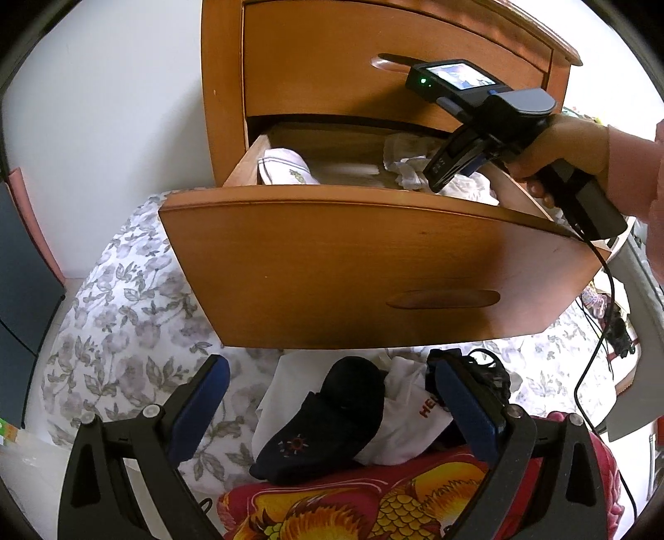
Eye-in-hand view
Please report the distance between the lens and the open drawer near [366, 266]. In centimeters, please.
14.9 cm
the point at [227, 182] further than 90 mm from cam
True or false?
true
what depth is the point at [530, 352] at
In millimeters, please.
351 mm
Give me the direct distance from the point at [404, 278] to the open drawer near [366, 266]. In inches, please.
1.1 in
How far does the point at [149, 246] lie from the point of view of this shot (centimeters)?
47.2 cm
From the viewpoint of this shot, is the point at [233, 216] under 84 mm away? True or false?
false
